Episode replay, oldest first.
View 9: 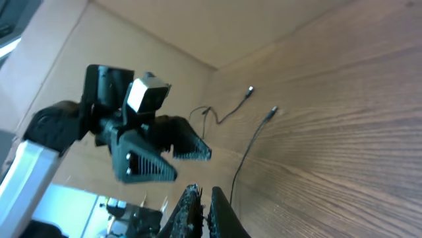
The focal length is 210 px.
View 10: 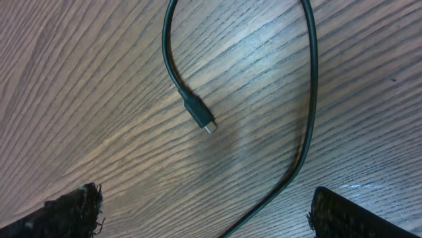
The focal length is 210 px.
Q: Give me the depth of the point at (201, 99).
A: 166 mm.
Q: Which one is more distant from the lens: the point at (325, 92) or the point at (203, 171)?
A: The point at (203, 171).
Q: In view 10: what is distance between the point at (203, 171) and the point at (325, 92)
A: 111 mm.
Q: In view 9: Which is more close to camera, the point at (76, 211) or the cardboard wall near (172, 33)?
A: The cardboard wall near (172, 33).
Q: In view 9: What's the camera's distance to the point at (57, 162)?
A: 329 mm.
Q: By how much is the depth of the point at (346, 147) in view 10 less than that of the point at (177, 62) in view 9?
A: 944 mm.
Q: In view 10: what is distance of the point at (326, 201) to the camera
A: 85 mm.
